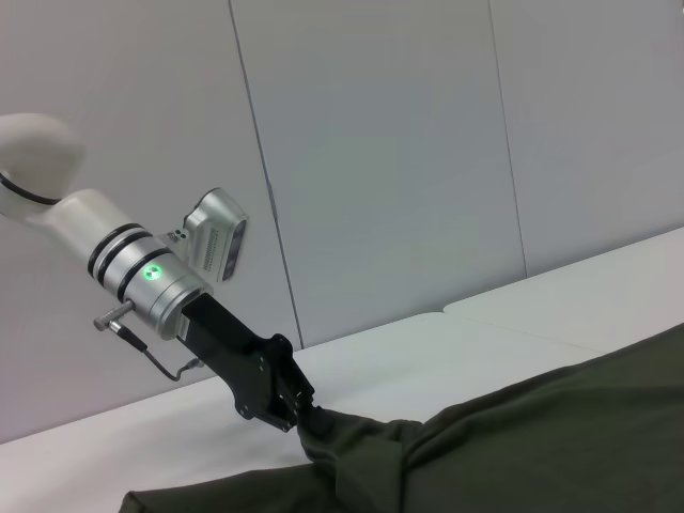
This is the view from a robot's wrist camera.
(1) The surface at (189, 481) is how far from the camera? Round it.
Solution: 23 inches.
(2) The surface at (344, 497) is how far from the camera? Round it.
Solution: 19 inches.
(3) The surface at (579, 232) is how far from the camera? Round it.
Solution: 44 inches.
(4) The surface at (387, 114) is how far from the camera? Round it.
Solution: 37 inches.
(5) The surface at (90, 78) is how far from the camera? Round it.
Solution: 31 inches.
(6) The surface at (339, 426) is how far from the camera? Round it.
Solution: 23 inches.
